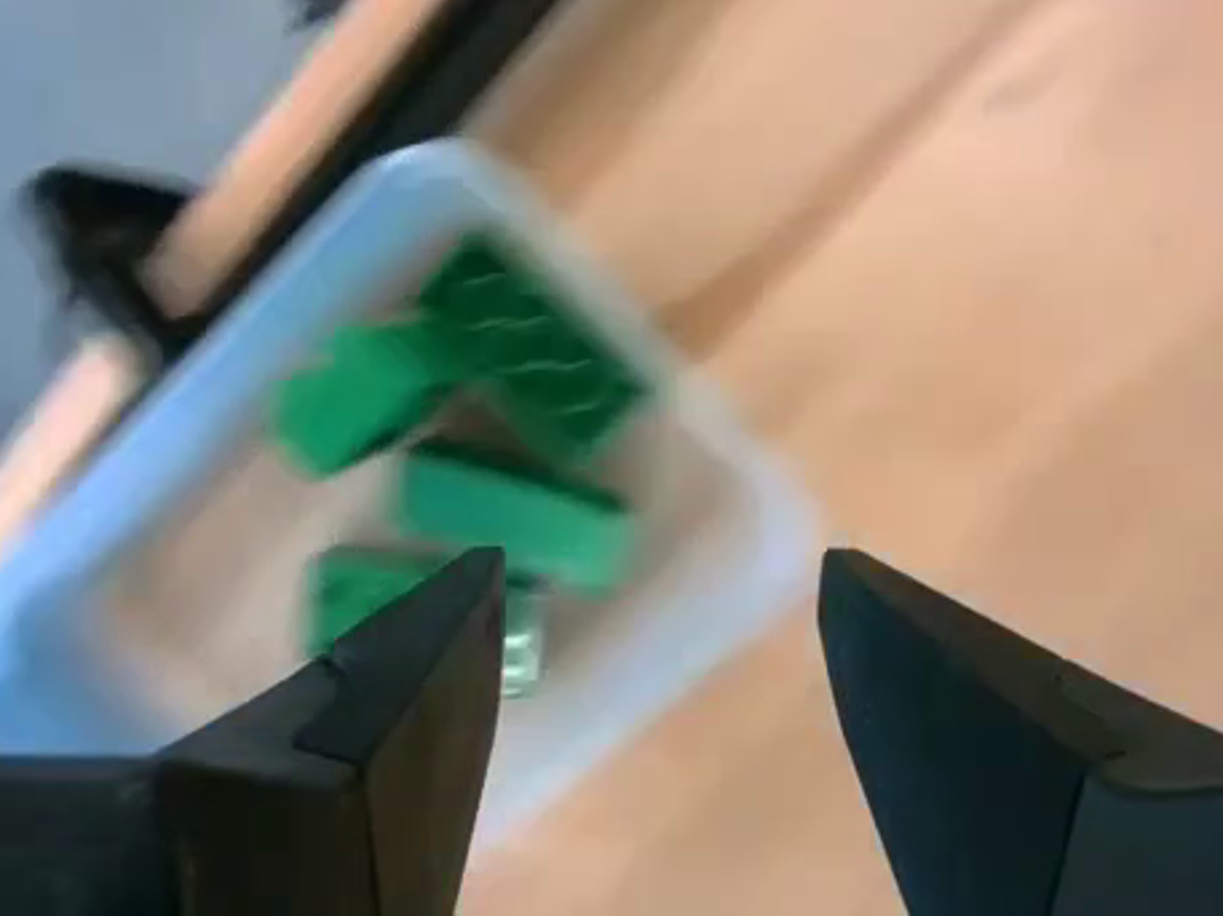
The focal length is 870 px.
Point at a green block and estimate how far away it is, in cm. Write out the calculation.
Position in the image: (475, 502)
Edges: (402, 477), (627, 555)
Apparent size = √((627 − 402)² + (555 − 477)²) = 238 px
Physical size ≈ 6.2 cm
Distance = focal length × physical size ÷ apparent size = 870 × 6.2 ÷ 238 = 22.7 cm
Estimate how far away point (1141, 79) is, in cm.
22.5
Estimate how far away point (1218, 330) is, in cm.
23.3
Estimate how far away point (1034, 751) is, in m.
0.064
